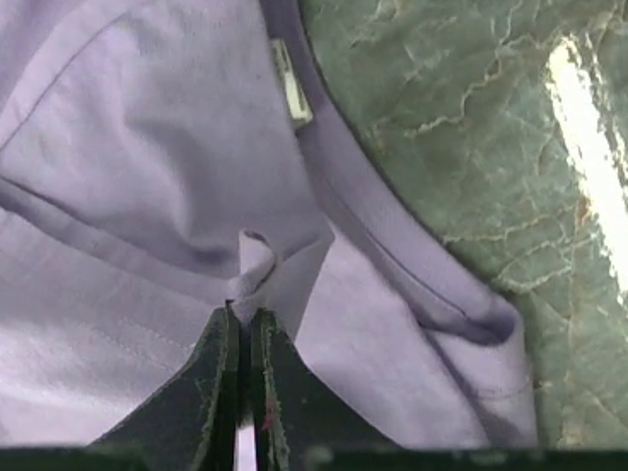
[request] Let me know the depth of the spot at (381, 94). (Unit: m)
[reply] 0.208m
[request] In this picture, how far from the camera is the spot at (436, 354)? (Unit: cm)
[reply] 22.3cm
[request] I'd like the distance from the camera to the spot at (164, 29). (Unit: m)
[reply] 0.204m
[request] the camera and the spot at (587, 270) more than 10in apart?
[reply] No
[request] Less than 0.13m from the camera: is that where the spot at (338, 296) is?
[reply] No
